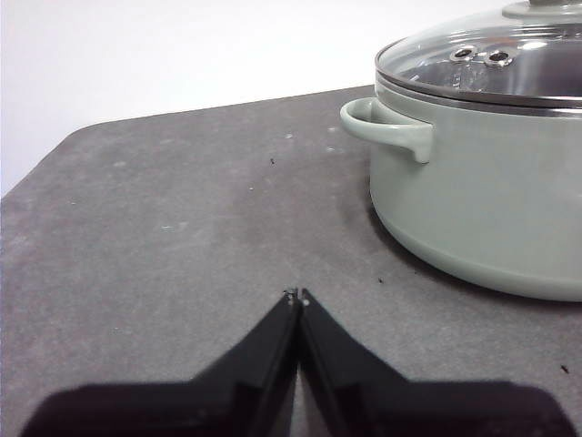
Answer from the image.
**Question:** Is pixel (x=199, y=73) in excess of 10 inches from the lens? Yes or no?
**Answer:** yes

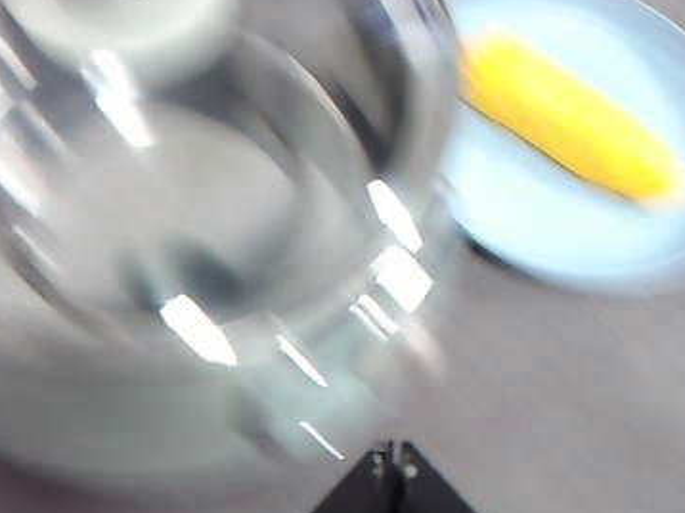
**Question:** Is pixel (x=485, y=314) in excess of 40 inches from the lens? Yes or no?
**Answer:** no

